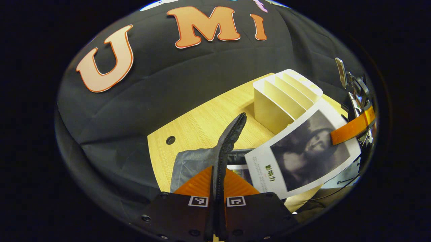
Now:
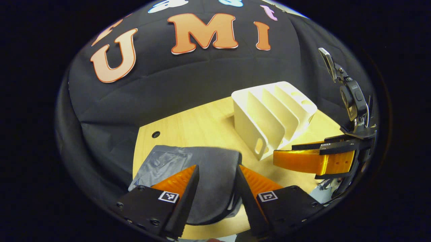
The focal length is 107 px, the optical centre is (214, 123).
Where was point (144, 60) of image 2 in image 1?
[143, 58]
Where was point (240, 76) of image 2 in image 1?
[244, 67]
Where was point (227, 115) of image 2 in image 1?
[241, 106]
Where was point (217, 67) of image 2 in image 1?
[223, 59]
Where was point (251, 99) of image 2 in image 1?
[270, 87]
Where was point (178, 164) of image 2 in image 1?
hidden
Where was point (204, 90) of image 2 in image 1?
[212, 84]
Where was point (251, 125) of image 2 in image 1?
[280, 114]
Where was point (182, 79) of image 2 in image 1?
[189, 75]
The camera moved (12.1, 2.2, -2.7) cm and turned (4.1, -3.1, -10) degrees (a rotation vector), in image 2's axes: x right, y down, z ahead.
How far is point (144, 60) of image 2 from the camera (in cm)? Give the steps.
In image 1: (143, 58)
Lens distortion: too large to triangulate
Estimated depth ≈ 34.8 cm
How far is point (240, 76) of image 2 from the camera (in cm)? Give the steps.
In image 1: (244, 67)
Lens distortion: too large to triangulate
Estimated depth ≈ 63.8 cm
